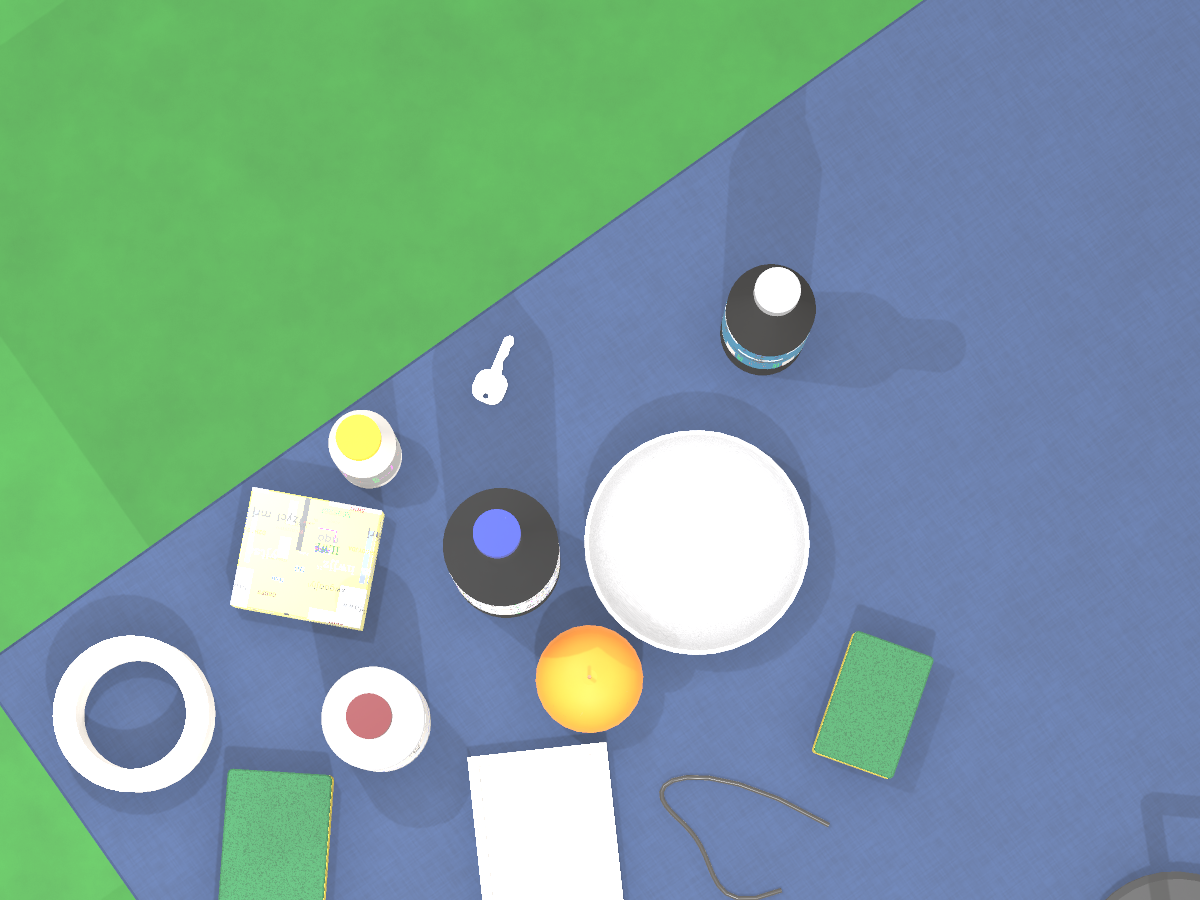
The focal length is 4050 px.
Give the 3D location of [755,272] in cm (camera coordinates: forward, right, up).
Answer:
(270.3, 10.4, 11.9)

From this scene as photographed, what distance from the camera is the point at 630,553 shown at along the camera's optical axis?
9.287ft

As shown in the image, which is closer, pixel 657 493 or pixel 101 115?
pixel 657 493

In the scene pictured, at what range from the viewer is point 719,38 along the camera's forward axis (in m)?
3.74

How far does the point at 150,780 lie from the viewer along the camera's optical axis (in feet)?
9.10

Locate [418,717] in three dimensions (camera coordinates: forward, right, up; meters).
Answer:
(2.704, -0.121, -0.179)

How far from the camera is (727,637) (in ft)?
9.21

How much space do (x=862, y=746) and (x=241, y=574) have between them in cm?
44.5

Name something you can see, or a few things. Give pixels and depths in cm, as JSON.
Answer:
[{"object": "key", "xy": [493, 377], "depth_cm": 284.5}]

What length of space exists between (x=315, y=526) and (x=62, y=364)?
0.97m

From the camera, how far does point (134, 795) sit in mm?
2821

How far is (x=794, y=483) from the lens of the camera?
2.84 meters

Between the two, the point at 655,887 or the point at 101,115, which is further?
the point at 101,115

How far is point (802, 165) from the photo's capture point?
2863mm

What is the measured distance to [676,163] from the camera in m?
3.73

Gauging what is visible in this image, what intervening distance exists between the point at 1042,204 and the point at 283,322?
104.9 cm

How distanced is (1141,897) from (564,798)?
0.41m
